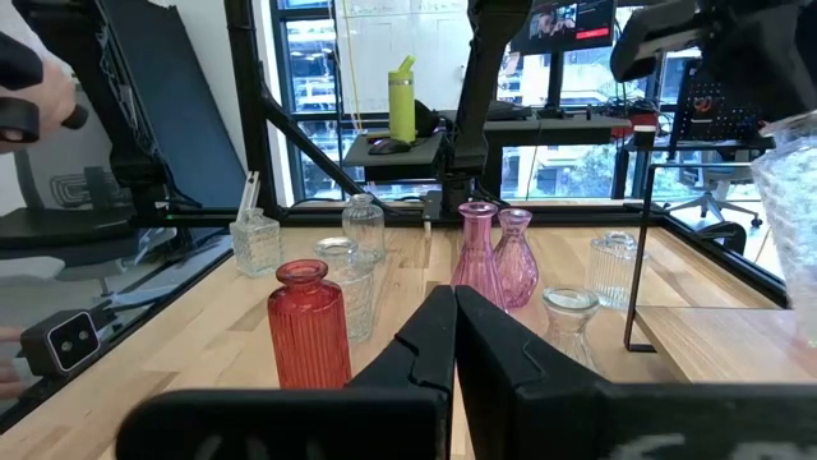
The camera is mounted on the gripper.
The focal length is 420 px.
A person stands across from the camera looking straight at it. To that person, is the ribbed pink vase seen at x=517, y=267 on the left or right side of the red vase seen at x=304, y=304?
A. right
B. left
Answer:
B. left
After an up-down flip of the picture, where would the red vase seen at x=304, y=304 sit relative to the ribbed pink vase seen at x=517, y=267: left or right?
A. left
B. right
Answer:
A. left
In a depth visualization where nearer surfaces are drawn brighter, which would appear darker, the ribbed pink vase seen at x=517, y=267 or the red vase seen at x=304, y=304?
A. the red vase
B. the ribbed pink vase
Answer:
B. the ribbed pink vase
